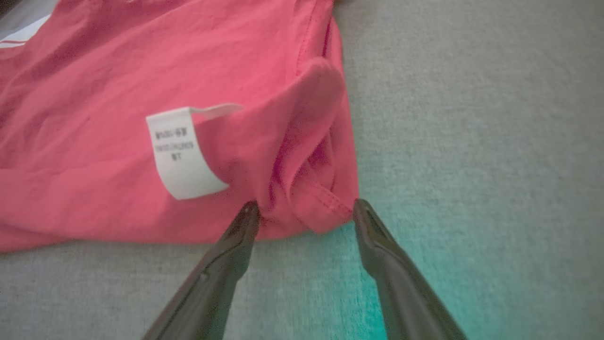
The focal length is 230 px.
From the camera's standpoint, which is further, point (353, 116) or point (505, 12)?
point (505, 12)

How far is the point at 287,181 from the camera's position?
3.85 inches

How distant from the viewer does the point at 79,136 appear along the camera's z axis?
152 millimetres

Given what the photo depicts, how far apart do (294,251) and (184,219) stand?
53 mm

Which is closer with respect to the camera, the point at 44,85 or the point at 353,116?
the point at 353,116

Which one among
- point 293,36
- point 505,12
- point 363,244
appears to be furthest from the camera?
point 505,12

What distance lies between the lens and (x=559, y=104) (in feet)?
0.405

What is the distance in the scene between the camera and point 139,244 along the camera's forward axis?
0.122 metres

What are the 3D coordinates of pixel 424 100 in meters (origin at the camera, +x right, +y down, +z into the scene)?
(0.070, -0.051, 0.132)

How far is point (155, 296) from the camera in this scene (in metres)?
0.113

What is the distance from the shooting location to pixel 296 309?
0.104 m

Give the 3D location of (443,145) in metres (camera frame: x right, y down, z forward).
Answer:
(0.074, -0.023, 0.121)

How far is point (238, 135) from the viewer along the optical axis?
0.286 ft

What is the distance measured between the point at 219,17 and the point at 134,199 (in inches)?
6.52

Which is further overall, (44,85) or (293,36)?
(44,85)

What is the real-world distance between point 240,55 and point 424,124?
13.0cm

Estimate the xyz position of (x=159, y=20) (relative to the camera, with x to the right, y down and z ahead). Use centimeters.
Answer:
(-12.3, -14.5, 19.2)

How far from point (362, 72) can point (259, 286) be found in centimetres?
13.7

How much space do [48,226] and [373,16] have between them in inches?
9.55

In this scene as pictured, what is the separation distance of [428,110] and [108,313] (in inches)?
7.92

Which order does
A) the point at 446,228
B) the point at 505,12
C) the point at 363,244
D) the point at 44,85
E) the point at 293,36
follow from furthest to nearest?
1. the point at 44,85
2. the point at 505,12
3. the point at 293,36
4. the point at 446,228
5. the point at 363,244

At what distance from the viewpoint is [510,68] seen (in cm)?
13.6

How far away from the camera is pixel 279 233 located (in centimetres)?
10.9
